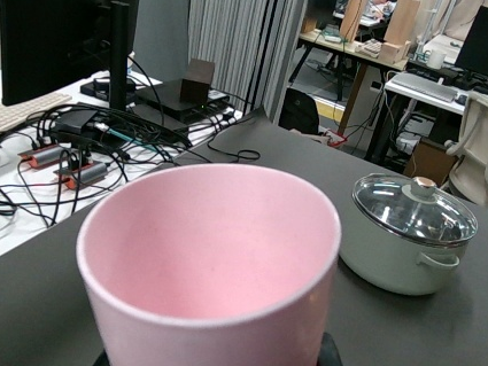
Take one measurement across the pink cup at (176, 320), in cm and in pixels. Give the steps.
Actual size ≈ 5.5 cm
Opposite edges: (97, 320), (324, 320)
Size in the image = 324 - 97 = 227 px
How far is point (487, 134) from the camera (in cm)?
185.1
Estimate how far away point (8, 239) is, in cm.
75.8
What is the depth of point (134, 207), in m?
0.136
